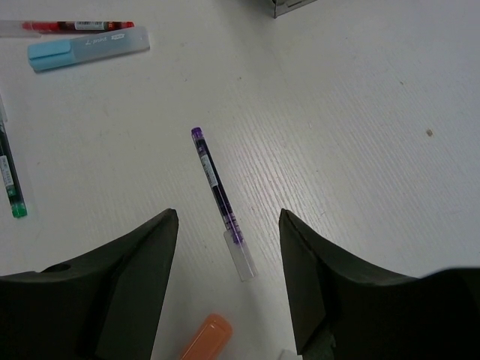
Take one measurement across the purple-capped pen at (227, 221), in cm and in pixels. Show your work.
Real size ≈ 14.3 cm
Endpoints: (192, 129), (250, 278)
Apparent size = √((250 − 192)² + (278 − 129)²) = 160 px
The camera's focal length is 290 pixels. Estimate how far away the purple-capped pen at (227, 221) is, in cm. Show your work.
Depth = focal length × real size ÷ apparent size = 290 × 14.3 ÷ 160 = 25.9 cm
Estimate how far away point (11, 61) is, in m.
0.296
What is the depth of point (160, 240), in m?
0.122
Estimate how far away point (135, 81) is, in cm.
28.9
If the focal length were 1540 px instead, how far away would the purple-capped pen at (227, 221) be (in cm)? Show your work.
Depth = focal length × real size ÷ apparent size = 1540 × 14.3 ÷ 160 = 137.6 cm
